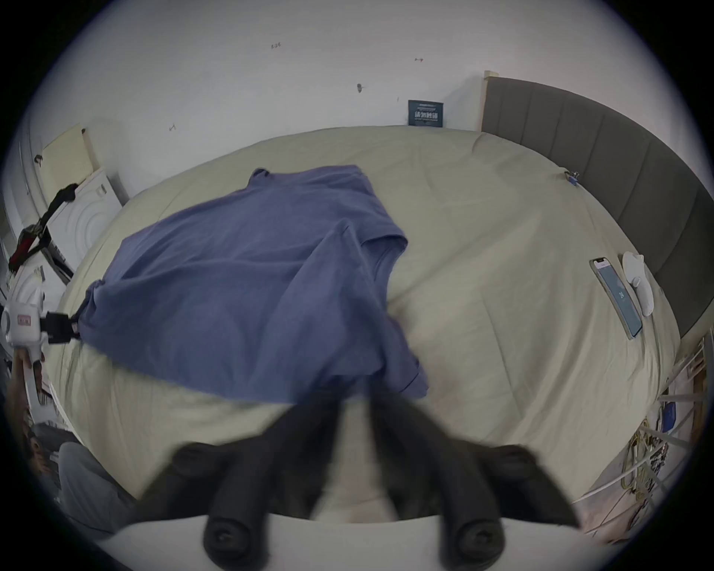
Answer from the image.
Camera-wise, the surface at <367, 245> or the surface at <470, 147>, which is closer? The surface at <367, 245>.
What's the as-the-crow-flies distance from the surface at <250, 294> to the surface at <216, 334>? Approximately 0.049 metres.
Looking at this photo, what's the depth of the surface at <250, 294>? Approximately 0.180 metres.
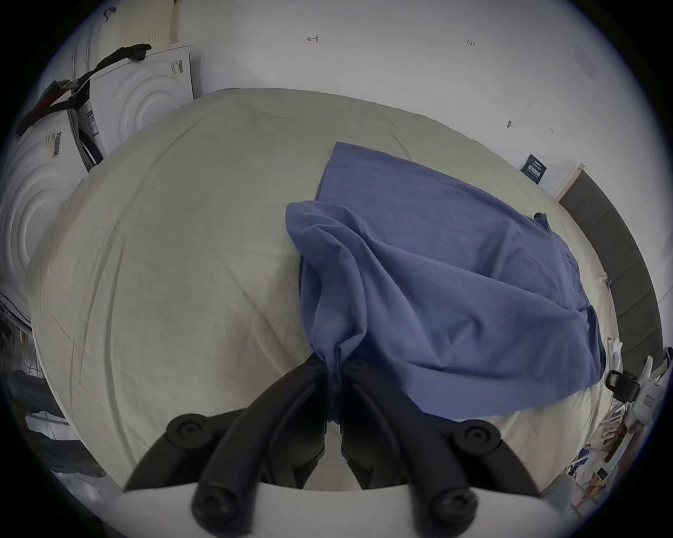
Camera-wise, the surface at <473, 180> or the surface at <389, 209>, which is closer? The surface at <389, 209>.
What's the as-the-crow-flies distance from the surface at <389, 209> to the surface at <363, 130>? Approximately 0.248 metres.
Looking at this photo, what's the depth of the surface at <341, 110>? Approximately 0.401 metres.
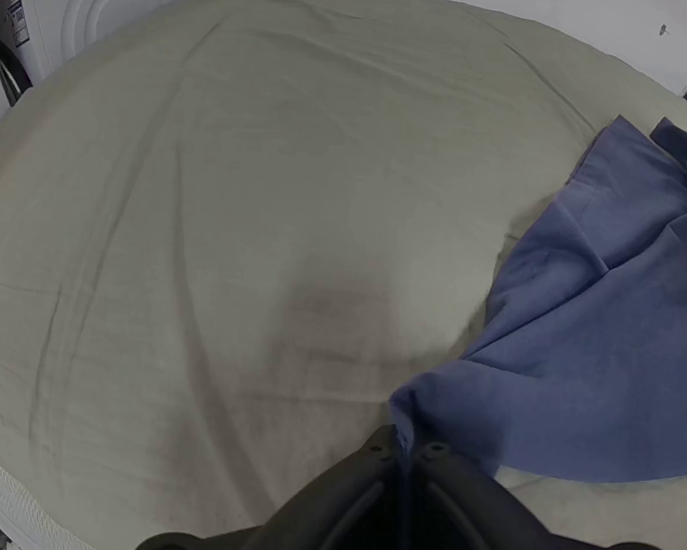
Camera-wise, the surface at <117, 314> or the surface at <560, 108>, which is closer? The surface at <117, 314>.
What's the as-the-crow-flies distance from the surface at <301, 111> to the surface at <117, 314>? Approximately 0.186 metres.
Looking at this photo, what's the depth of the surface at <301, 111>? Approximately 0.236 metres.
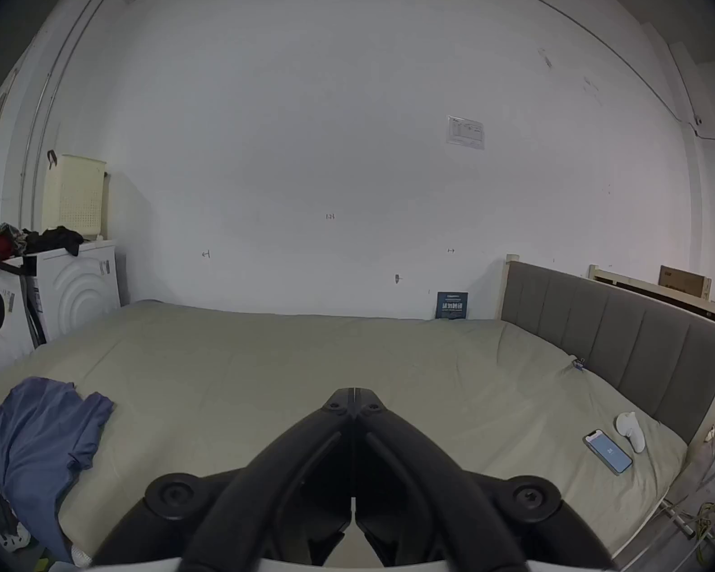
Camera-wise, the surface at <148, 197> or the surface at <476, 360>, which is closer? The surface at <476, 360>.
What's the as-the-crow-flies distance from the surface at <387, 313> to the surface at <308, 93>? Approximately 1.182 metres.
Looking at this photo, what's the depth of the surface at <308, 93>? Approximately 1.022 metres.
